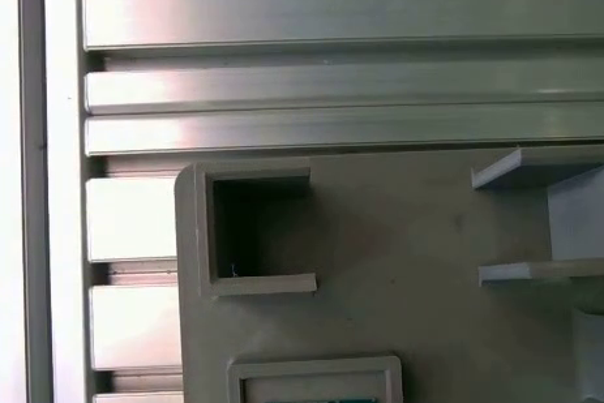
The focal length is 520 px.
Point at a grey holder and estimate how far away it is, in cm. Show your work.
Location: (587, 187)
Opposite edges: (550, 151), (559, 277)
Apparent size = √((559 − 550)² + (277 − 151)²) = 126 px
Real size ≈ 3.7 cm
Distance from the camera = focal length × real size / apparent size = 520 × 3.7 / 126 = 15.3 cm
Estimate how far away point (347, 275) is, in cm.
18.5
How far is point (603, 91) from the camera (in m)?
0.20
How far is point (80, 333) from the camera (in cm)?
18.9
